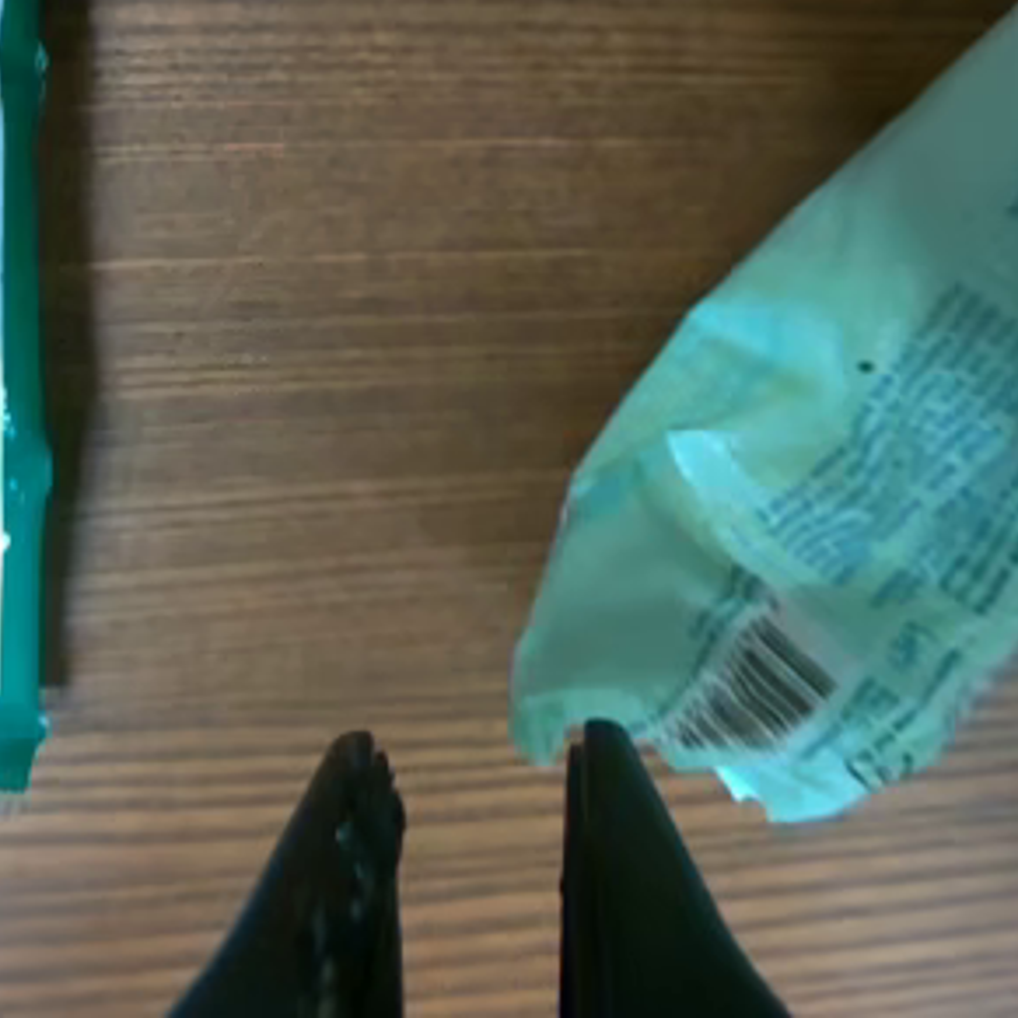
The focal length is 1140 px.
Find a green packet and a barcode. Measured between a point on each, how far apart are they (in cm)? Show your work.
Green packet: pixel (837, 481), depth ≈ 13.9 cm
Barcode: pixel (767, 690), depth ≈ 14.4 cm
Difference in the image plane ≈ 2.8 cm
Depth difference = 14.4 - 13.9 = 0.5 cm
Straight-line distance = √(difference in the image plane² + depth difference²) = √(2.8² + 0.5²) = 2.8 cm
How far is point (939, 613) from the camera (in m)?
0.14
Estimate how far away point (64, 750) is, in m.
0.18
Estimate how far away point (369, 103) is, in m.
0.14
